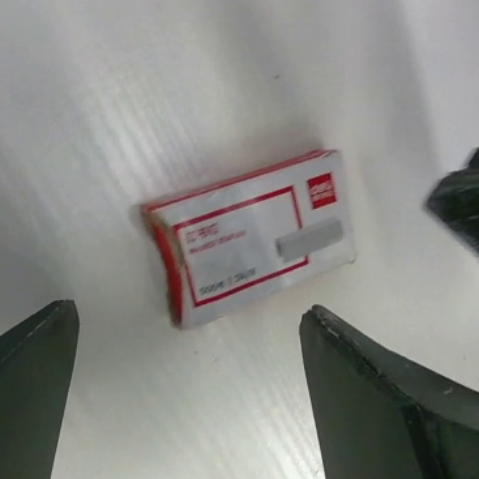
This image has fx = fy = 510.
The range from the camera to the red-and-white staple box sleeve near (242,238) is 16.1 centimetres.
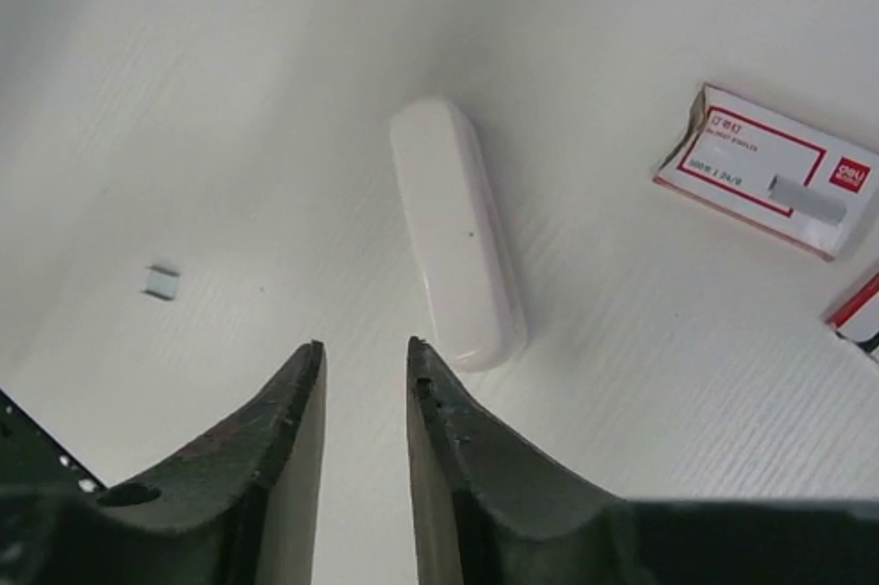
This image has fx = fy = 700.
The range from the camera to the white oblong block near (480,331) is 24.6 centimetres.
